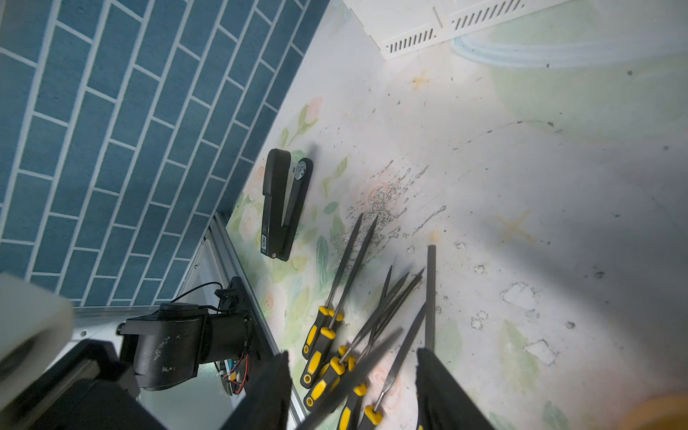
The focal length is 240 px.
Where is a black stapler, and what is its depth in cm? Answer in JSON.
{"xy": [285, 182], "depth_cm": 34.9}
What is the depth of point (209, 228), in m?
0.586
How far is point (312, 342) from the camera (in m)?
0.273
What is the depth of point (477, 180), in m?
0.216
